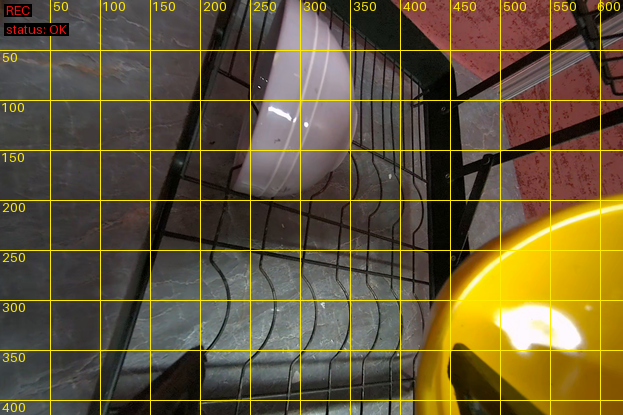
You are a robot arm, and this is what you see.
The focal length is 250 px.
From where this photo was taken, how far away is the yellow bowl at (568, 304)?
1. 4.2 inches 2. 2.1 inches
1
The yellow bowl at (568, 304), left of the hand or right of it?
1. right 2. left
1
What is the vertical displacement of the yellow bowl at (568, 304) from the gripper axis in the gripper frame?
Up: 0.4 inches
